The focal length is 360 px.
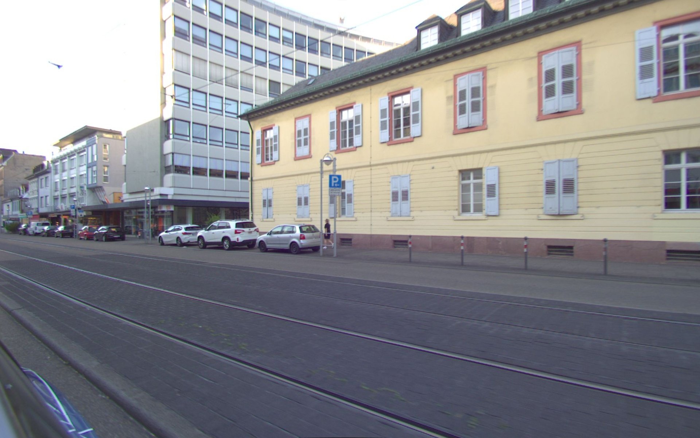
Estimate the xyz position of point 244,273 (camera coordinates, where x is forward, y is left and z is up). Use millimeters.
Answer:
(10471, 2893, -1551)

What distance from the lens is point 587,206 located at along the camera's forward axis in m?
13.2

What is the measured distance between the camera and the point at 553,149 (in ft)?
45.7

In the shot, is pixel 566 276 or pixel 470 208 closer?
pixel 566 276

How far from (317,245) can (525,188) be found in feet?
31.3

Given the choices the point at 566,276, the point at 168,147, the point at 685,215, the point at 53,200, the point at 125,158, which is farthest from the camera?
the point at 53,200

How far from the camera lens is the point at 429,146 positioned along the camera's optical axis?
56.4 feet

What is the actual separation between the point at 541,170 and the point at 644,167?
10.2ft

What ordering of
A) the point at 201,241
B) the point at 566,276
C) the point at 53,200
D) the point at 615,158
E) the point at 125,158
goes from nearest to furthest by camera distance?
the point at 566,276, the point at 615,158, the point at 201,241, the point at 125,158, the point at 53,200

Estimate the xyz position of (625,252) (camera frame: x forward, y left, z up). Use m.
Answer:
(12.49, -9.65, -1.14)

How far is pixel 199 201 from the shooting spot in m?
34.9

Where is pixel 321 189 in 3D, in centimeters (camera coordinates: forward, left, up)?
(2168, 136, 162)

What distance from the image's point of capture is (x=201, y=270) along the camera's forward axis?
1100cm

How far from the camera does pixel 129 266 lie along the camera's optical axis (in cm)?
1212

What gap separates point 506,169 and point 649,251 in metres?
5.44

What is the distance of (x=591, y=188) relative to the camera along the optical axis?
43.1 ft

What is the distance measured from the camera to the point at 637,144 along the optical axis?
12316 mm

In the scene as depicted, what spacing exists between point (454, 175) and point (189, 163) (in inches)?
1112

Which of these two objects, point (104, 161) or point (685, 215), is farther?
point (104, 161)

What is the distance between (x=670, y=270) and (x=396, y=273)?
25.6ft

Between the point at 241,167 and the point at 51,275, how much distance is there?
100 ft

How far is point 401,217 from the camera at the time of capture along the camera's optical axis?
1811cm

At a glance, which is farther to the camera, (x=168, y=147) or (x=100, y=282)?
(x=168, y=147)
